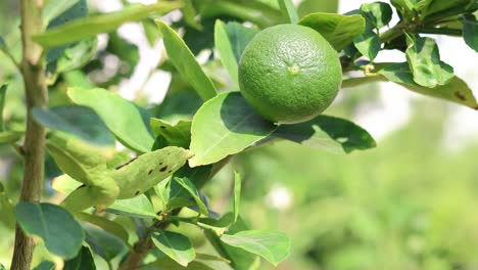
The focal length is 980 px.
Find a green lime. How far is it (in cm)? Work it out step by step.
Pixel: (289, 74)
Opposite edges: (239, 69), (341, 78)
Apparent span = sqrt((341 - 239)^2 + (78 - 69)^2) = 102 px
Real span: about 4.8 cm
Depth = focal length * real span / apparent span = 980 * 4.8 / 102 = 46.1 cm
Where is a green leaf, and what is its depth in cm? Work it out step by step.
Pixel: (328, 134)
Opposite edges: (277, 129), (374, 140)
Apparent span = sqrt((374 - 277)^2 + (140 - 129)^2) = 98 px
Real span: about 5.1 cm
Depth = focal length * real span / apparent span = 980 * 5.1 / 98 = 51.0 cm
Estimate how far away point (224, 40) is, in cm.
52.1
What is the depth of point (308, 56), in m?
0.459
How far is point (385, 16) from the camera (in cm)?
49.0
